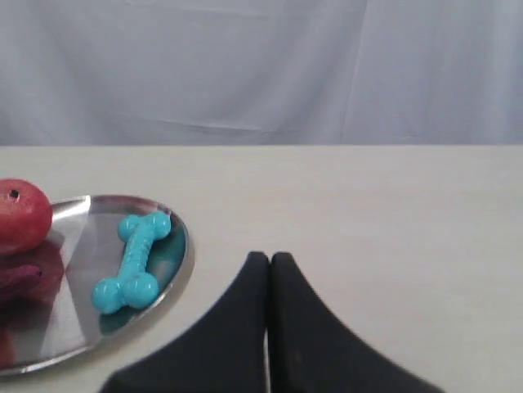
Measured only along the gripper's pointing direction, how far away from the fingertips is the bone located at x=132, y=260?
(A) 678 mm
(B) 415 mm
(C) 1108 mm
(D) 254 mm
D

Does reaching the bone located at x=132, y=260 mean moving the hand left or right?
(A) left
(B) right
A

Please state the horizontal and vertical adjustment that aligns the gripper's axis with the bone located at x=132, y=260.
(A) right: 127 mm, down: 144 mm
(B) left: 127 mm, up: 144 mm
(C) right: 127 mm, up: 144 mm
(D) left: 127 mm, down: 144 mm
D

